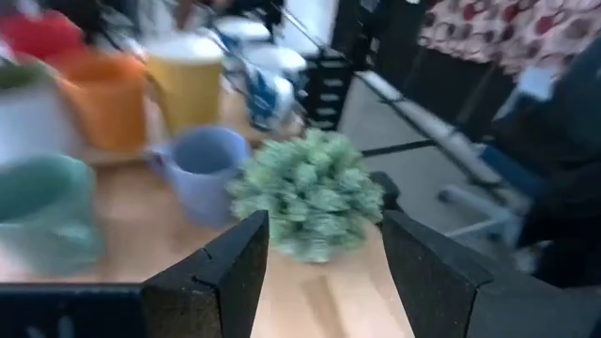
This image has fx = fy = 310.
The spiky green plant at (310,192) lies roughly 17.1 cm from the fingertips.
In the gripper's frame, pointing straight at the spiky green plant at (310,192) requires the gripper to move down.
